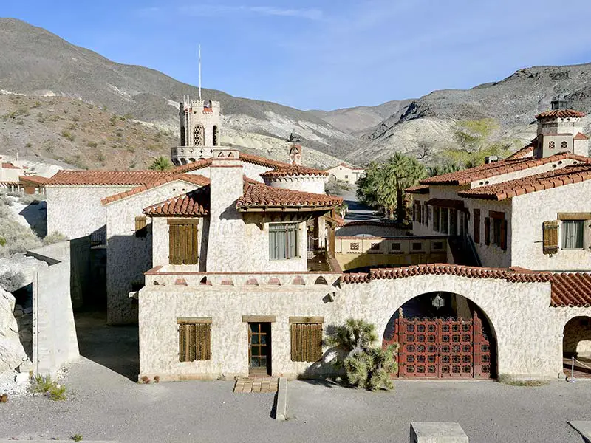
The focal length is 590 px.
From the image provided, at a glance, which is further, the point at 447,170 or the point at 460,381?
the point at 447,170

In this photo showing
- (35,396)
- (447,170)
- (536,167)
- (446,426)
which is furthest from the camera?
(447,170)

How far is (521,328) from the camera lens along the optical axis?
753 inches

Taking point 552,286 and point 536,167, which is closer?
point 552,286

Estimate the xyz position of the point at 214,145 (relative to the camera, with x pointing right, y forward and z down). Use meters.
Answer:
(-6.53, 47.27, -6.11)

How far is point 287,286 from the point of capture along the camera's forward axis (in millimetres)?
19139

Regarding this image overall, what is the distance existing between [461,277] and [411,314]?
893cm

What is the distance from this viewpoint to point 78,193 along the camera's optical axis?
106ft

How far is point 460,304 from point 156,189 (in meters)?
13.9

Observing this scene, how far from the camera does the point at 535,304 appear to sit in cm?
1909

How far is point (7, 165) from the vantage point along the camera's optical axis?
58.6m

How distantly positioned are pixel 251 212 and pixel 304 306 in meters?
3.86

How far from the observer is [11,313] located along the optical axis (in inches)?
858

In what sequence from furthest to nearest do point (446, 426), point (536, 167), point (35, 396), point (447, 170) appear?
point (447, 170)
point (536, 167)
point (35, 396)
point (446, 426)

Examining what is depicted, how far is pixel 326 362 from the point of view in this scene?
19.2 m

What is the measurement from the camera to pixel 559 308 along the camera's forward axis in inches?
751

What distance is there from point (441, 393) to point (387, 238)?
11061mm

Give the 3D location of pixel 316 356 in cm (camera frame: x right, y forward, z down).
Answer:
(68, 1916, 440)

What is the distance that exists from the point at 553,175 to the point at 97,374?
1912 cm

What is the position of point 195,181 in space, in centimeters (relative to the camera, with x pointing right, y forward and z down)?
(-435, 2543, -172)

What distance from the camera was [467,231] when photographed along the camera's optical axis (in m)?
26.9

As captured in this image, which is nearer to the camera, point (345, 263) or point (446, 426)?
point (446, 426)

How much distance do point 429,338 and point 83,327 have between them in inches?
633
